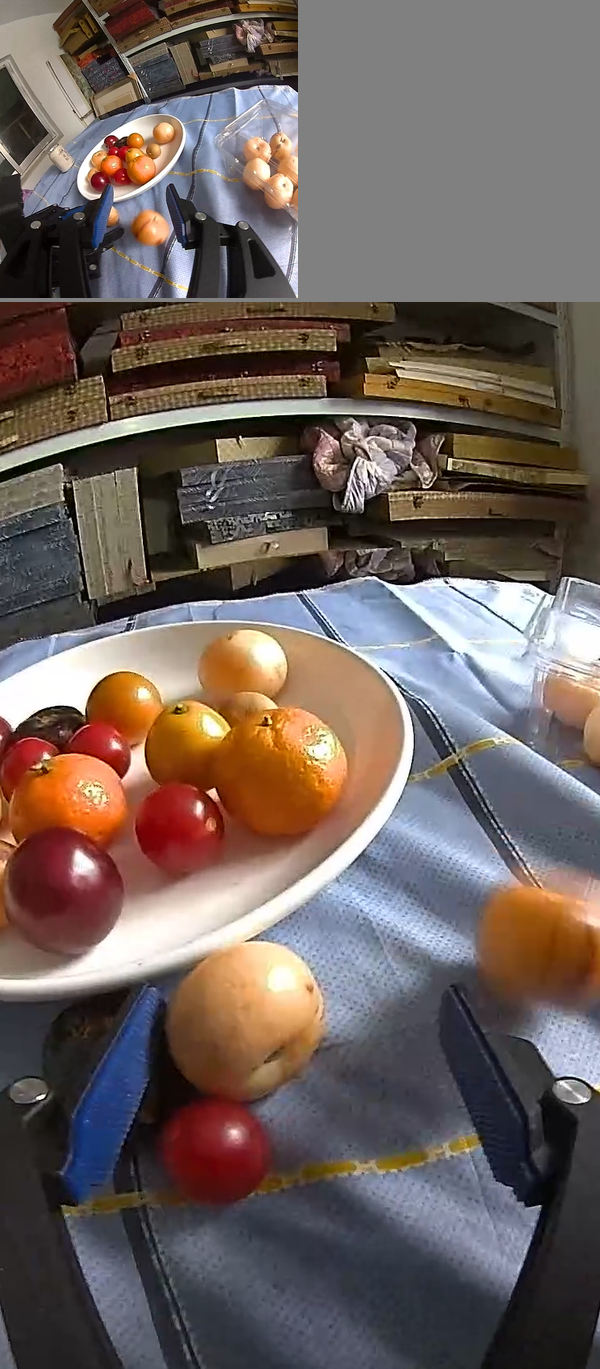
closer one? the light-blue cloth at [203, 197] / the surface at [151, 92]
Tell me briefly. That would be the light-blue cloth at [203, 197].
Quick one: depth of the surface at [67, 39]? Measure in centimetres. Tell me briefly. Estimated at 118.9 cm.
Estimate the extra distance from the camera to the surface at [214, 66] compared with the surface at [77, 153]. Measure in centimetres. Tell me briefly. That's about 49.8 cm.
Where along the depth axis is the surface at [54, 89], counting from the camera? Measure in centimetres. Tell me briefly. Roughly 128.1 cm.
which of the surface at [132, 166] and the surface at [222, 120] does the camera see from farther away
Tell me briefly. The surface at [222, 120] is the farther one.
From the surface at [222, 120], how far is the light-blue cloth at [203, 197]? Measure in centimetres. Tell me briefly. That's roughly 19.3 cm.
